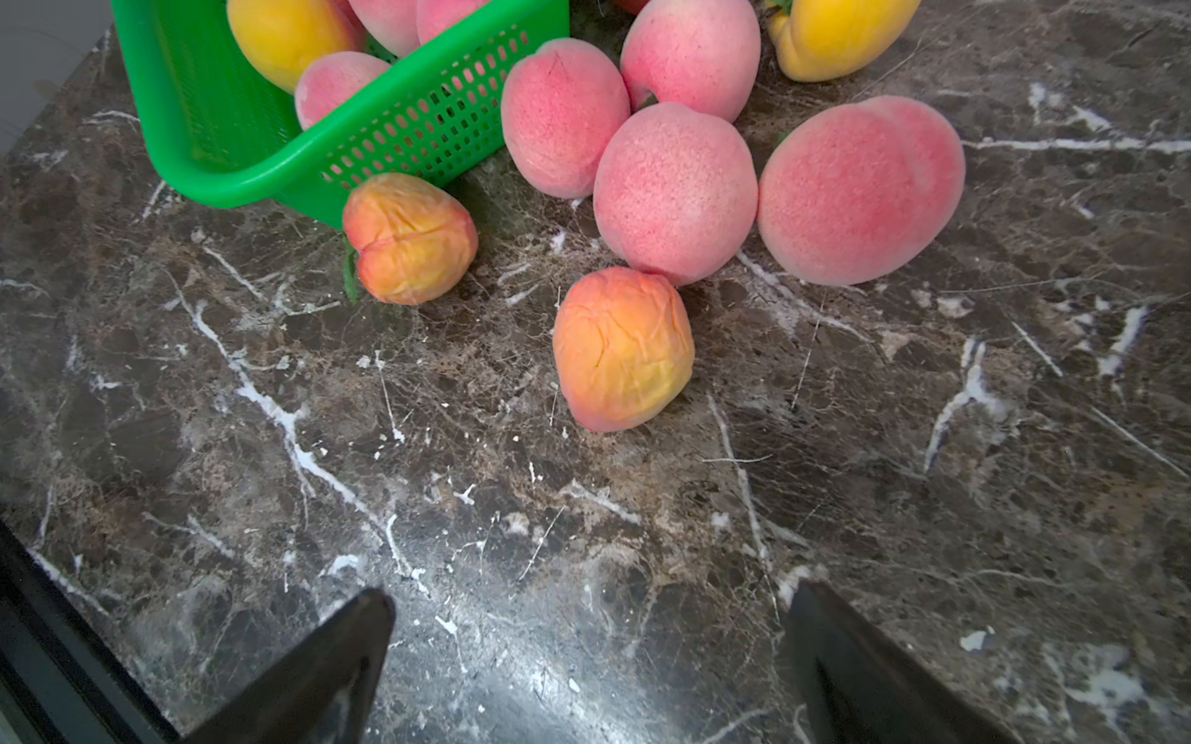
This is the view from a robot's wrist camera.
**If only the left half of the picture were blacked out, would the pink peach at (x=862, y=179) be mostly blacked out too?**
no

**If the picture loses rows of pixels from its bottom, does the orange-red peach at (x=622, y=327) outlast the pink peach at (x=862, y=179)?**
no

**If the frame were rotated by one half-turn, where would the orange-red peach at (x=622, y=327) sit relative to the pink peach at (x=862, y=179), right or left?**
right

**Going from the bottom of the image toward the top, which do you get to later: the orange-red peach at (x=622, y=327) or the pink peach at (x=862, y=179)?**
the pink peach

